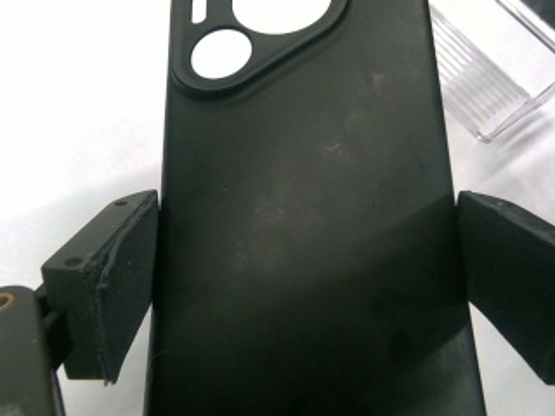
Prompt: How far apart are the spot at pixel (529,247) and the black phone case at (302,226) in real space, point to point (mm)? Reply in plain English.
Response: Going straight from the spot at pixel (529,247) to the black phone case at (302,226) covers 47mm.

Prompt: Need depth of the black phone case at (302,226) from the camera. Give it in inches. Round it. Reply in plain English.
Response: In camera coordinates, the black phone case at (302,226) has a depth of 4in.

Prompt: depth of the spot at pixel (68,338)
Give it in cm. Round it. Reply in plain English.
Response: The spot at pixel (68,338) sits 7cm from the camera.

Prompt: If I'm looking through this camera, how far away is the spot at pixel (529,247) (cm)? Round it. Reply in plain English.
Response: In camera coordinates, the spot at pixel (529,247) has a depth of 7cm.

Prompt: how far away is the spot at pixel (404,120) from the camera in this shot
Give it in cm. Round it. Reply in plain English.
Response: Measured from the camera, the spot at pixel (404,120) is 10cm away.

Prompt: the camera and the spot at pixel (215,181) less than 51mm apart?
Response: no

